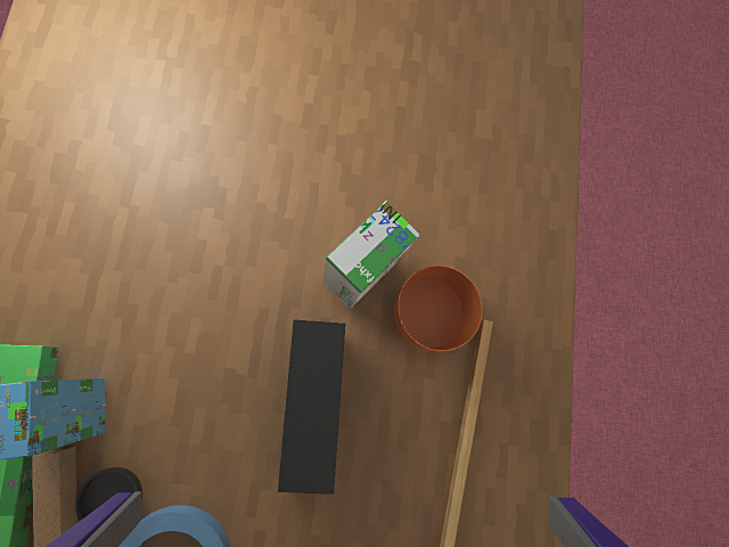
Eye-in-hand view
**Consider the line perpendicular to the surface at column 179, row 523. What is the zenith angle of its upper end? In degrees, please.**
0 degrees

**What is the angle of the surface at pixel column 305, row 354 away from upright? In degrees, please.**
90 degrees

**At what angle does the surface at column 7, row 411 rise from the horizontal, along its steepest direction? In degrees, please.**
0 degrees

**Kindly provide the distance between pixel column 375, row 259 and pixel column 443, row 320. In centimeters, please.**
15 cm

